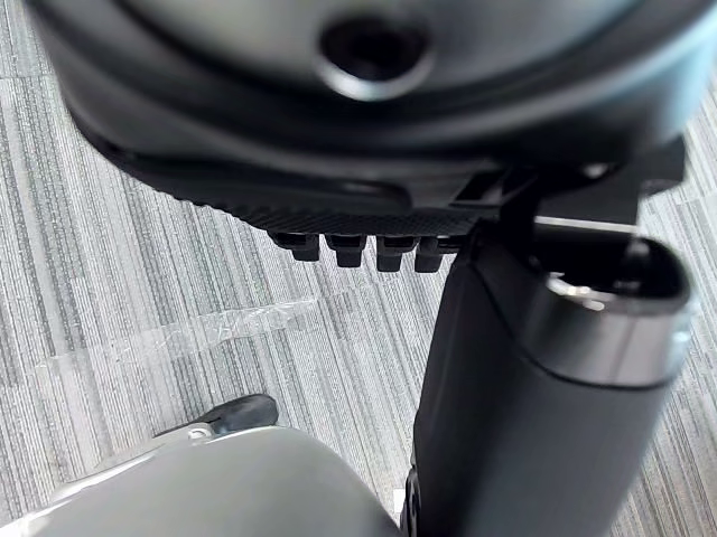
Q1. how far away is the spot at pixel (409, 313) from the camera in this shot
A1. Roughly 63.4 cm.

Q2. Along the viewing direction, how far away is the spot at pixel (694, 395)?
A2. I'd estimate 82.5 cm.

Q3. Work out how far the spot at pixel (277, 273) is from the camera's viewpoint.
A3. About 57.8 cm.

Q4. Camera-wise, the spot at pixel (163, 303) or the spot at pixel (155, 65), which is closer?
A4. the spot at pixel (155, 65)

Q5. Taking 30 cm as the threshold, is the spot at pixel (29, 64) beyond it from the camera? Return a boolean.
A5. True

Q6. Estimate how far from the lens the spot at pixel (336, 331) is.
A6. Its depth is about 59.0 cm.

